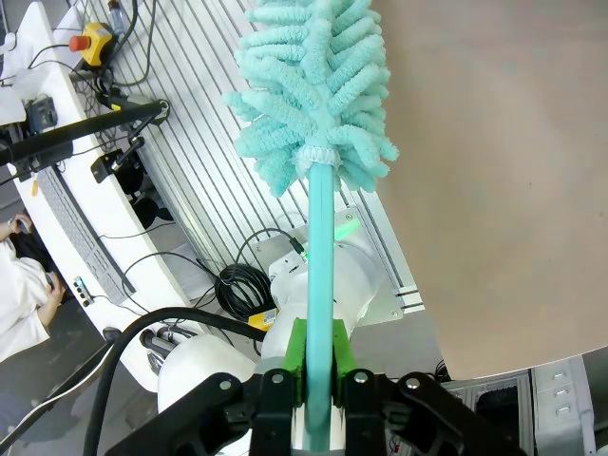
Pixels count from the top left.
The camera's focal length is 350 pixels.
The point at x=42, y=312 is more remote from the camera than the duster @ x=313, y=85 by 39.9 inches.
Out of the point at x=347, y=268 and the point at x=338, y=32, closest to the camera is the point at x=338, y=32.
distance from the duster @ x=313, y=85 to the point at x=356, y=251 is roughly 20.2 inches
